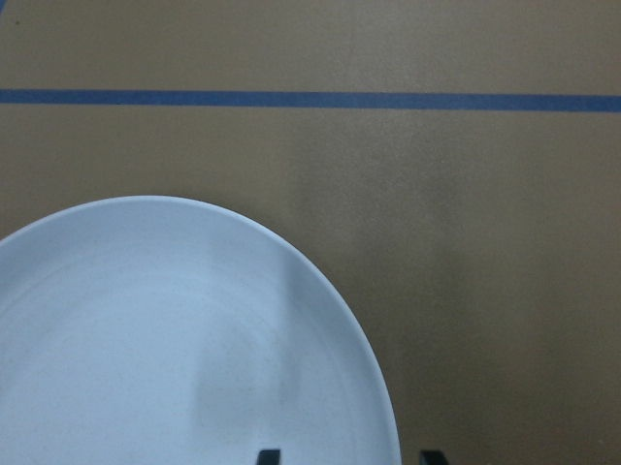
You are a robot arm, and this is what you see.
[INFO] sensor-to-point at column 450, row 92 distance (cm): 24.1
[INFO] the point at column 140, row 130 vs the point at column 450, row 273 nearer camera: point at column 450, row 273
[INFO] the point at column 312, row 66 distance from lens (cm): 25.6
